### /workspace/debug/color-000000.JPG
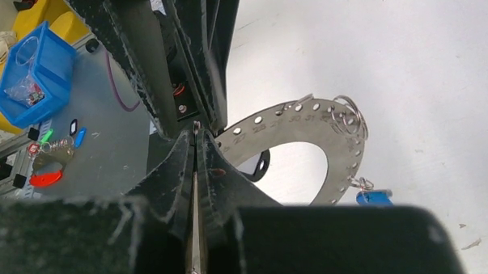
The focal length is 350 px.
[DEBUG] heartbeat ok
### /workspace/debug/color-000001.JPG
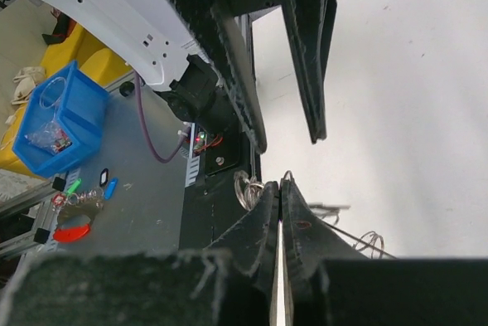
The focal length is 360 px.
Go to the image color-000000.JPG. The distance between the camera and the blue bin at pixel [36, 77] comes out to 805mm.
